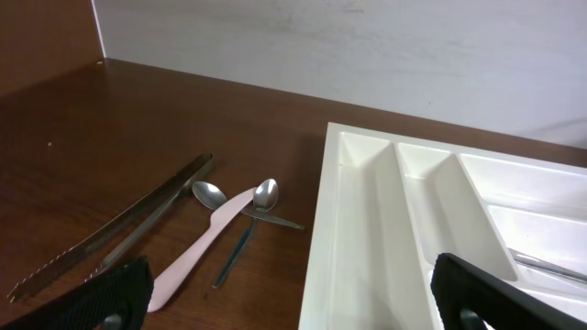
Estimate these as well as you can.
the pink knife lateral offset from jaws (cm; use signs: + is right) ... -10.6
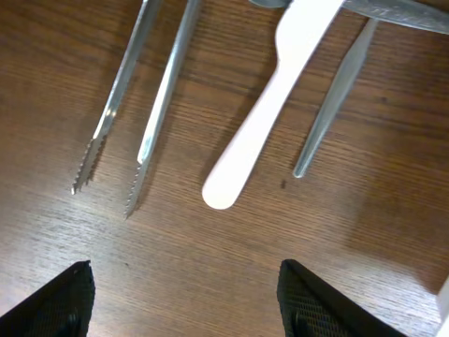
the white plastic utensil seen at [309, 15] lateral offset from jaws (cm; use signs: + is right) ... +6.4
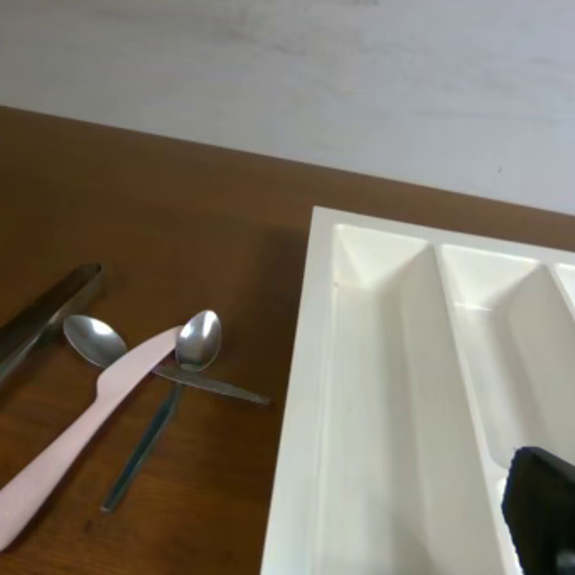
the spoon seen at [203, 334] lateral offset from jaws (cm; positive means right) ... -2.9
